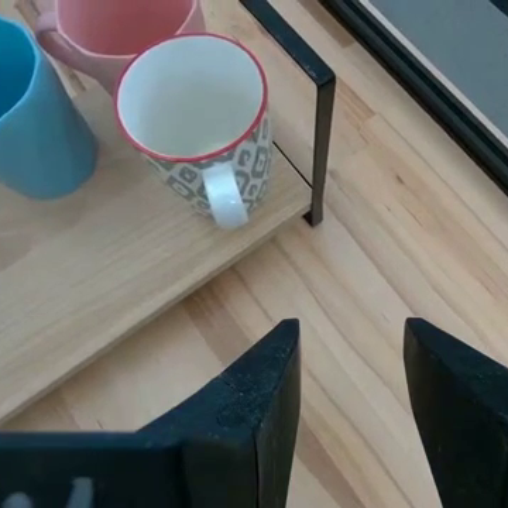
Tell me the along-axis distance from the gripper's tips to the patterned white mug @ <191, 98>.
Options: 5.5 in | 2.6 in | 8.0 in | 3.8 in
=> 8.0 in
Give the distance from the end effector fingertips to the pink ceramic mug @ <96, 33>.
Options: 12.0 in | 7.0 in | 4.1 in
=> 12.0 in
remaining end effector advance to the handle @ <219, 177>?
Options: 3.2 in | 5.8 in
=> 5.8 in
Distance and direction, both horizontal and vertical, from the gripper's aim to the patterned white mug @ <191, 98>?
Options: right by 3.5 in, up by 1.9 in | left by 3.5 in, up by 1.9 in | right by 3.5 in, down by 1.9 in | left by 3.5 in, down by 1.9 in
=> left by 3.5 in, up by 1.9 in
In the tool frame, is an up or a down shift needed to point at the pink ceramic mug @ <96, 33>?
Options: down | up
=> up
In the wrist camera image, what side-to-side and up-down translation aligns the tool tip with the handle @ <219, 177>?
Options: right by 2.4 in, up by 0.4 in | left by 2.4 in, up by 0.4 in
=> left by 2.4 in, up by 0.4 in
